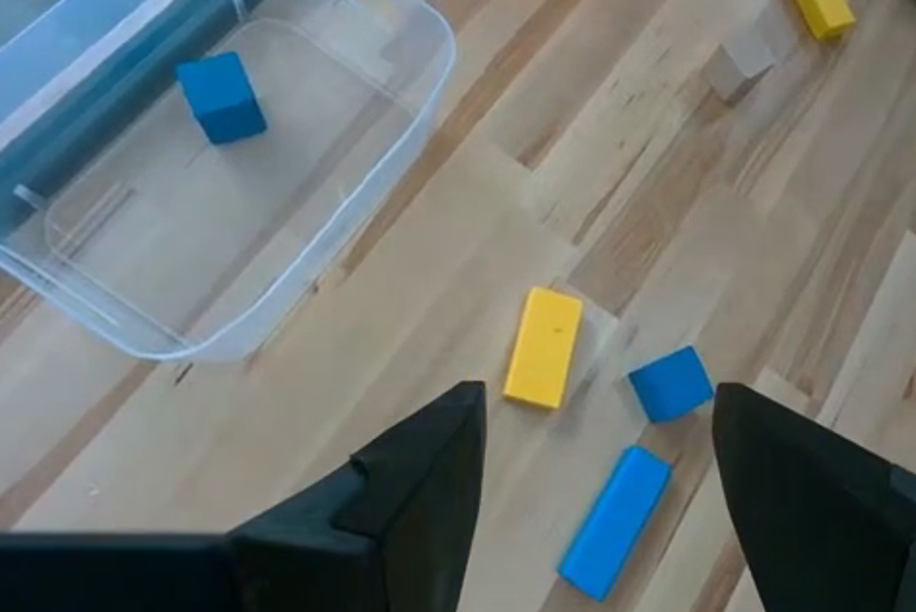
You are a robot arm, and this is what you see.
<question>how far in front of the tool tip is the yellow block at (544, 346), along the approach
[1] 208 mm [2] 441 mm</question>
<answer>1</answer>
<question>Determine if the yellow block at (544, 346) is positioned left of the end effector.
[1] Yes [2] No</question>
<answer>1</answer>
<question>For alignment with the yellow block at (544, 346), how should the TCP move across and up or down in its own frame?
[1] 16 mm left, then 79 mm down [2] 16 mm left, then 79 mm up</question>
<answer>1</answer>
